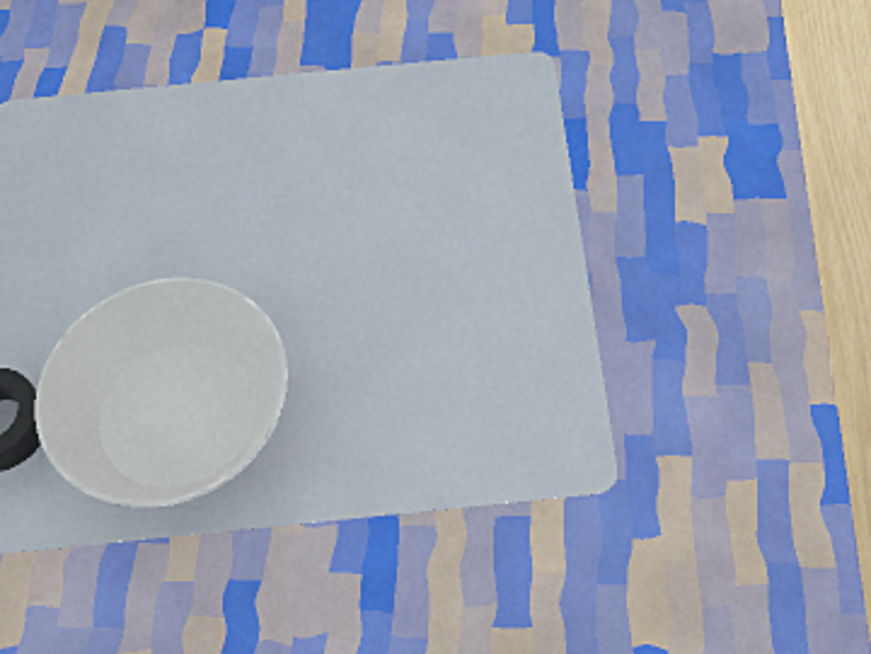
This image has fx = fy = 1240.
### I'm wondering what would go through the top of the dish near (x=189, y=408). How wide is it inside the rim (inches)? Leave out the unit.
4.9

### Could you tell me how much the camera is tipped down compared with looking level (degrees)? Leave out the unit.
61

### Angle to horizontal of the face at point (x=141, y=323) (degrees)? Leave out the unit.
55

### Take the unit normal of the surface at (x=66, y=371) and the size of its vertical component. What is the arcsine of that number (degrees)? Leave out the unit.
27

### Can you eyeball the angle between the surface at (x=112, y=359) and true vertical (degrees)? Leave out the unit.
40

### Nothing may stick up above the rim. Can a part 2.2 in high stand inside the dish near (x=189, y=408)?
no

